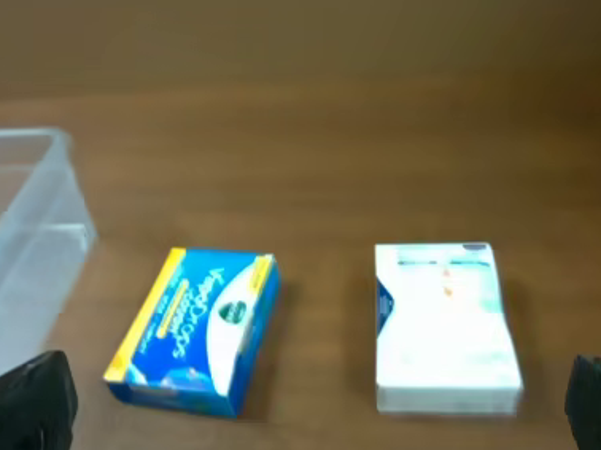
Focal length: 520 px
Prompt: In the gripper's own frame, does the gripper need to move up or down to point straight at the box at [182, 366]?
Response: Go down.

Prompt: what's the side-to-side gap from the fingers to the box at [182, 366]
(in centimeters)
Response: For the box at [182, 366]: 9.4 cm left.

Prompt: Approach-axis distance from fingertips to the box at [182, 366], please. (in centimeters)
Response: 16.8 cm along the approach axis.

